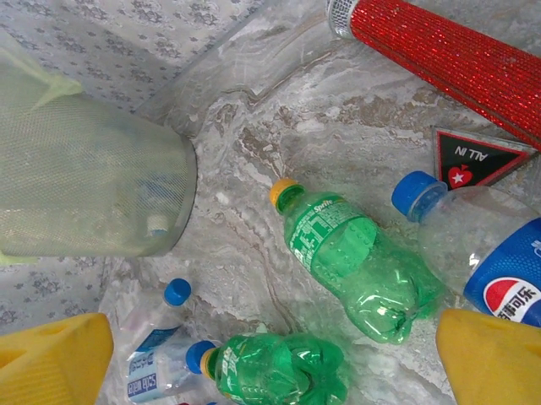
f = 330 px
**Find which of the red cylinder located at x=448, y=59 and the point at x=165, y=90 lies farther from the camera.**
The point at x=165, y=90

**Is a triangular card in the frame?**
Yes

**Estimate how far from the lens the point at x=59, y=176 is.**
0.364m

